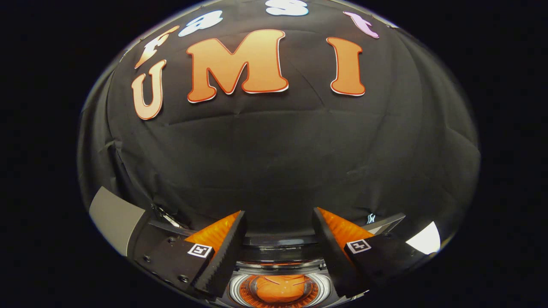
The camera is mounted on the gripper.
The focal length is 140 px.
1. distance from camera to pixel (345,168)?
63.8 cm.
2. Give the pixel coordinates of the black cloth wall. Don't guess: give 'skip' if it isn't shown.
(278,163)
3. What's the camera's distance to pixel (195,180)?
60.2 cm.
